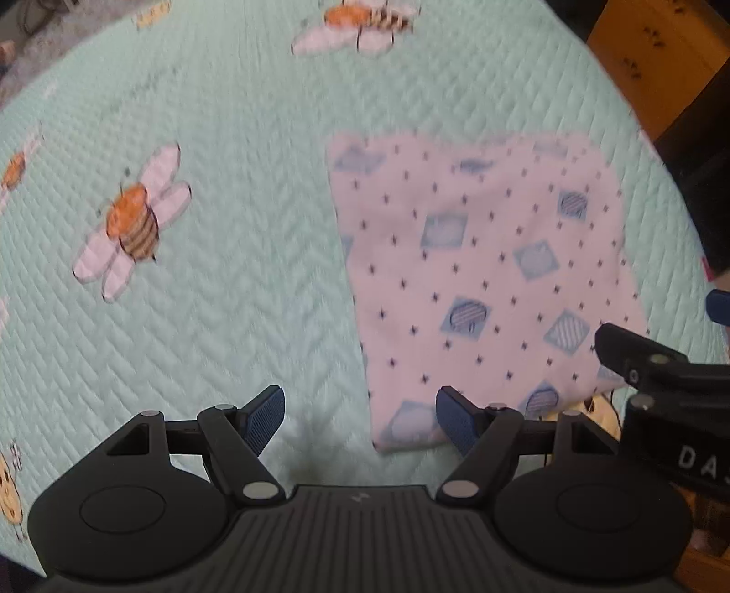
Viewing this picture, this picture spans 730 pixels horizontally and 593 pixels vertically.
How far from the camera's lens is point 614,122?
0.226m

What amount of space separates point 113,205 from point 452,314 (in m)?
0.290

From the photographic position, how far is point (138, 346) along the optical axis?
203 mm

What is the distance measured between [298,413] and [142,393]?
114mm

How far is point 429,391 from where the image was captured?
0.190 metres

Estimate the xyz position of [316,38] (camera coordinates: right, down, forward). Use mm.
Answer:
(-44, -282, 267)

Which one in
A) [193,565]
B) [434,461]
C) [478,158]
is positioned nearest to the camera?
[193,565]

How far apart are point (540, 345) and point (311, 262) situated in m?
0.155

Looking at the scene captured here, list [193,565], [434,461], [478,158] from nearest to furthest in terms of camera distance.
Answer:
[193,565] < [434,461] < [478,158]

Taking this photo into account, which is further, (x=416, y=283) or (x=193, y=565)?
(x=416, y=283)

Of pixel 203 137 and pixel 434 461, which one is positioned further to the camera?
pixel 203 137

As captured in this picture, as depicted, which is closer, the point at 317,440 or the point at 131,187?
the point at 317,440

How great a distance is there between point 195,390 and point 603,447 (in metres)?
0.213

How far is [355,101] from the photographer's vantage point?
24.1 cm

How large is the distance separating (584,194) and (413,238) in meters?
0.150

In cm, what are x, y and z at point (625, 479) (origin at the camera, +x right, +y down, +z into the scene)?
(6.1, 3.9, 5.2)

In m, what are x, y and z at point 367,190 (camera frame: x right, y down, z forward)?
(0.006, -0.081, 0.221)

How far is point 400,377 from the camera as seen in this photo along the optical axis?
19.3 cm

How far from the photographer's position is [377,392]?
191 millimetres

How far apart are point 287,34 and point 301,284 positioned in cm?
29.2

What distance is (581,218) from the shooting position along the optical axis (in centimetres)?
20.9

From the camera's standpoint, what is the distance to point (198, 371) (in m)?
0.198

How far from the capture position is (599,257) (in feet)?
0.662
